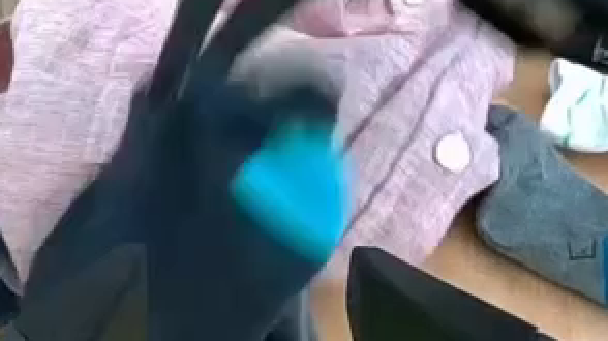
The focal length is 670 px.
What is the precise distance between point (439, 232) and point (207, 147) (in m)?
0.123

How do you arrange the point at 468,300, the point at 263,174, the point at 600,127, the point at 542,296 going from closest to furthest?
the point at 468,300, the point at 263,174, the point at 542,296, the point at 600,127

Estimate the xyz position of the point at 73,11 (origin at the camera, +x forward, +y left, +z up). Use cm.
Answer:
(26.1, 9.4, 6.5)

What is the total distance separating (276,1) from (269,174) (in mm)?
46

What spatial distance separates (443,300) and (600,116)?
0.367 meters

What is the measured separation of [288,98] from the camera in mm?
184

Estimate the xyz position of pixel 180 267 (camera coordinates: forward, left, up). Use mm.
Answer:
(183, 34, -27)

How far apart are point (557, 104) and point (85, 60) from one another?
290 millimetres

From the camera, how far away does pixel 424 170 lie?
260mm

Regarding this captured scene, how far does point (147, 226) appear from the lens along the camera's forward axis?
0.607ft

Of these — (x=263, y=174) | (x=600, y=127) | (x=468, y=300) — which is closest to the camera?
(x=468, y=300)

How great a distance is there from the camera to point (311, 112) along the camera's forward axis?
7.23 inches

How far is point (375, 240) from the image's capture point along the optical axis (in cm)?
25.8

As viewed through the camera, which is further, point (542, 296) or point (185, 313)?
point (542, 296)

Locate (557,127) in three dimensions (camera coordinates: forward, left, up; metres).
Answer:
(0.408, -0.137, 0.024)

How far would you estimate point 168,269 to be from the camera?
7.25 inches

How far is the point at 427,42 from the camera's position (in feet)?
0.968

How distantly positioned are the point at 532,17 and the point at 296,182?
0.085 meters

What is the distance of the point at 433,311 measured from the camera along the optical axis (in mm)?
83

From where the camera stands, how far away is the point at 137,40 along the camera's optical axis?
0.254 metres

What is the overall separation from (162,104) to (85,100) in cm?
6.3

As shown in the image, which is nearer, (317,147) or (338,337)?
(317,147)
